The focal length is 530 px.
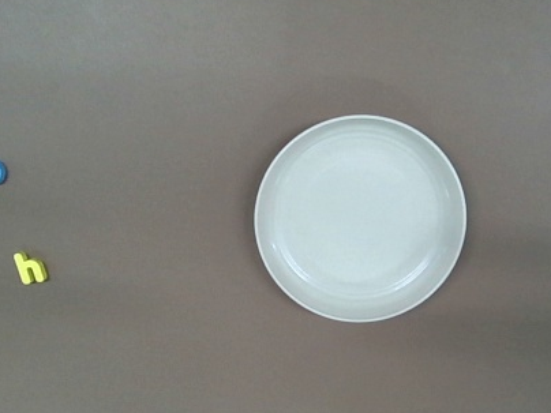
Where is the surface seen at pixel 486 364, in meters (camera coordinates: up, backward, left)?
(-0.166, -0.527, -0.222)

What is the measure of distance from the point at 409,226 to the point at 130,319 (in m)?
0.30

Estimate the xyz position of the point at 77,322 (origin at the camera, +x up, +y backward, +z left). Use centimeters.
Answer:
(-12.4, -57.0, 20.9)

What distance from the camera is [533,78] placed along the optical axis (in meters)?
0.47

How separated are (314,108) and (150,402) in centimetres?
36.2

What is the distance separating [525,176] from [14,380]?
0.58m

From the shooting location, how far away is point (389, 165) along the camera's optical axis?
49.7cm

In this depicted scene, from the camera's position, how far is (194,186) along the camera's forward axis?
0.53 meters

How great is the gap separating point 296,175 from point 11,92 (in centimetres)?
28.2

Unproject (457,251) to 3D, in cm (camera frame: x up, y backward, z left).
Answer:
(-4.3, -48.7, -17.3)

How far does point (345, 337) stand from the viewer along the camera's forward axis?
1.768 ft

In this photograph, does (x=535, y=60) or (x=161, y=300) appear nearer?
(x=535, y=60)

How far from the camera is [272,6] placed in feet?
1.61

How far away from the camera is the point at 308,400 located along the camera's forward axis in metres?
0.56

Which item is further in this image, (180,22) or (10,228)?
(10,228)

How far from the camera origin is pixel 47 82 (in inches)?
20.69

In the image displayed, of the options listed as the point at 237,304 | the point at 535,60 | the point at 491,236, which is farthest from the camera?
the point at 237,304

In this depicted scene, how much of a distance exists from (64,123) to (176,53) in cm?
12.9

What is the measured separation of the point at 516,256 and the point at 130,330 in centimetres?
40.6

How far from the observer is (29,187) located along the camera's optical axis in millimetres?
547

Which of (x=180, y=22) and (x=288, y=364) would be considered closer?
(x=180, y=22)

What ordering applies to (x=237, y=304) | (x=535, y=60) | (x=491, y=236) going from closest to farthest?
(x=535, y=60)
(x=491, y=236)
(x=237, y=304)

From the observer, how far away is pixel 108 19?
50.9 centimetres
